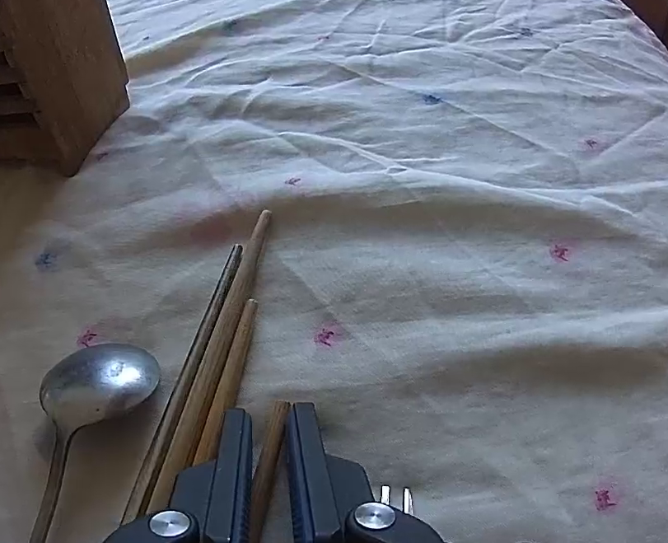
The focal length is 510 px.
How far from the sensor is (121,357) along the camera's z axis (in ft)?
0.447

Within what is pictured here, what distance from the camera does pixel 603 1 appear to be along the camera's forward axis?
0.291m

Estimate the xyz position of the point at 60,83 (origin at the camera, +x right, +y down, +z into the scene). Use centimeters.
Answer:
(-11.1, -8.0, 17.8)

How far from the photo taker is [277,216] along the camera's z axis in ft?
0.559

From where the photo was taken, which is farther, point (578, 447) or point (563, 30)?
point (563, 30)

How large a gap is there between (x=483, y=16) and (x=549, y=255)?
0.604ft

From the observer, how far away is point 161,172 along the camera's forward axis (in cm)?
19.2

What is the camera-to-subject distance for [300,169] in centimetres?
18.5

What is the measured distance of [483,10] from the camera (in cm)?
27.3

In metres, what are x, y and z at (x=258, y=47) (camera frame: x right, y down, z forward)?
(-0.038, -0.122, 0.254)

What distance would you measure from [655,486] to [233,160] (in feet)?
0.596

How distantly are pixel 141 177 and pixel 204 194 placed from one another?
3.3 cm

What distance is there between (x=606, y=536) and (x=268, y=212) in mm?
142

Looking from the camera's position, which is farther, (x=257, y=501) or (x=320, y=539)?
(x=257, y=501)

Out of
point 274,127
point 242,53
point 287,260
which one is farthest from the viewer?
point 242,53

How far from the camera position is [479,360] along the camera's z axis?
0.133 m

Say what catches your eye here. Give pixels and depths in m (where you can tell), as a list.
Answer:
- wooden chopstick (275, 420)
- spoon (100, 379): 0.127 m
- flowered tablecloth (500, 222): 0.163 m

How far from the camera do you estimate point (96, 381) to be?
0.126 m
